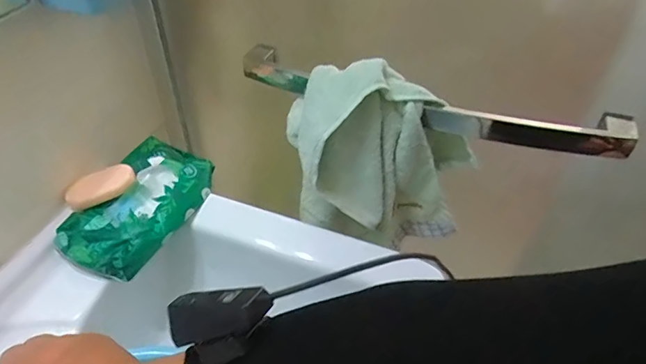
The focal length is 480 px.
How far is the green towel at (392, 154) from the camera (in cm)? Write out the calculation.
Opposite edges: (381, 58), (381, 246)
Real span: about 23.8 cm
Span in pixels = 246 - 58 = 188 px
Depth = focal length * real span / span in pixels = 480 * 23.8 / 188 = 60.8 cm
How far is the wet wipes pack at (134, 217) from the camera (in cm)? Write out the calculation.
Opposite edges: (189, 153), (79, 269)
Real span: about 21.1 cm
Span in pixels = sqrt((189 - 79)^2 + (269 - 153)^2) = 160 px
Depth = focal length * real span / span in pixels = 480 * 21.1 / 160 = 63.3 cm
